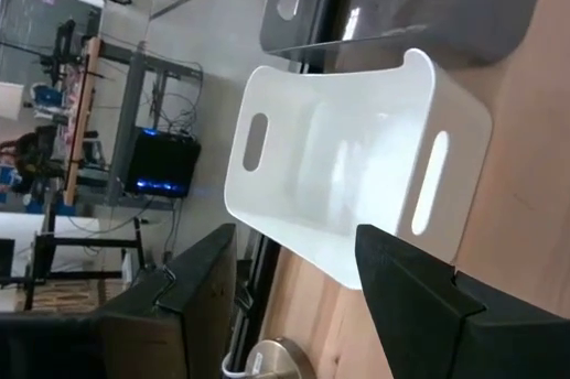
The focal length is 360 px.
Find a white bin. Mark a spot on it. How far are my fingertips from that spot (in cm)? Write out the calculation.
Where the fingertips would meet: pixel (300, 246), depth ≈ 11.0 cm
White bin: pixel (358, 125), depth ≈ 31.8 cm
Ahead = object depth − fingertip depth = 31.8 − 11.0 = 20.8 cm
Right of the fingertips ≈ 7.1 cm
Down from the fingertips ≈ -7.2 cm
Distance = √(ahead² + right² + down²) = √(20.8² + 7.1² + (-7.2)²) = 23.1 cm
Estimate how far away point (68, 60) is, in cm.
293.0
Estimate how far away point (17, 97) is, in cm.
249.4
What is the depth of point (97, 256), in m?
3.64
